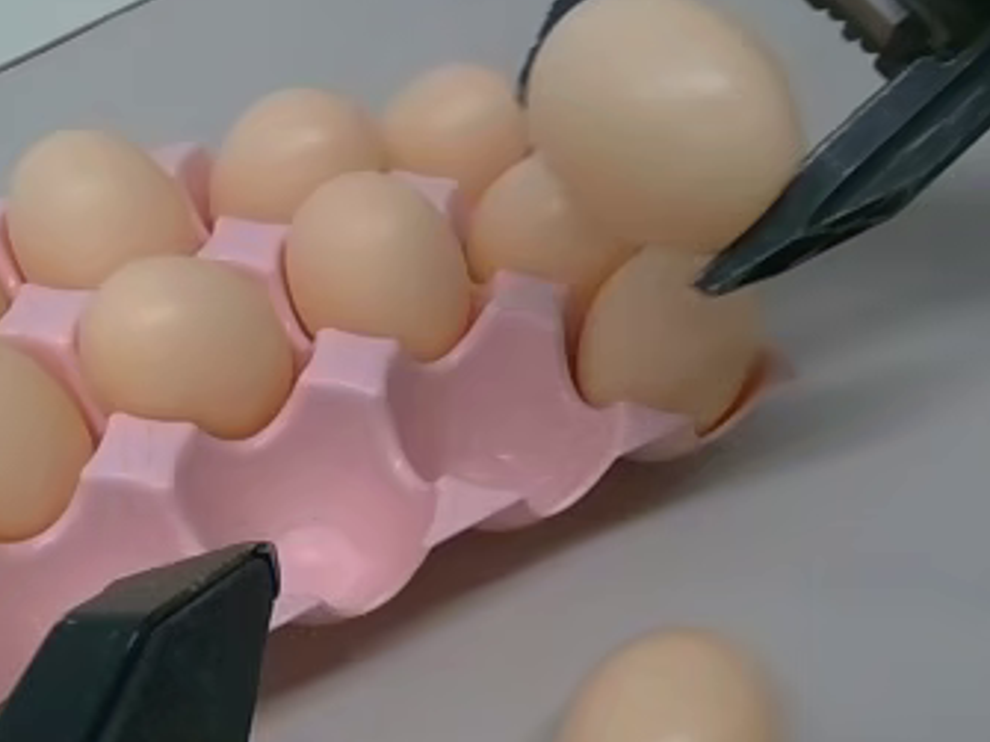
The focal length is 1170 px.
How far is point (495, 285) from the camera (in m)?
0.258
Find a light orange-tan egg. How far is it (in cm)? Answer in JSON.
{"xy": [660, 107], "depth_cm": 18.1}
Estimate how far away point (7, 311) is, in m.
0.233
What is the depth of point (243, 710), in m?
0.094
